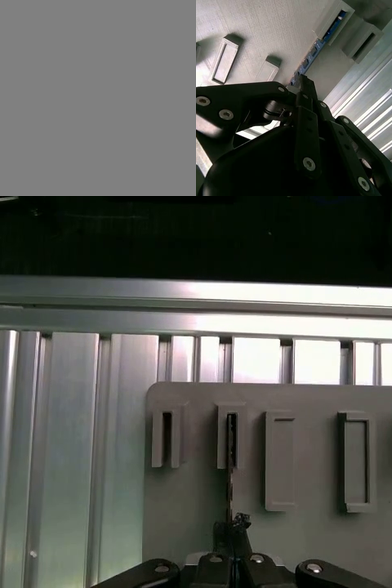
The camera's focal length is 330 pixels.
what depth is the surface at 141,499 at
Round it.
20 centimeters
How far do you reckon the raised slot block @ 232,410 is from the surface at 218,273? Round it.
87 centimeters
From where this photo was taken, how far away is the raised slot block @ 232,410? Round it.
19 centimeters
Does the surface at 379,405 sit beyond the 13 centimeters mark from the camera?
yep
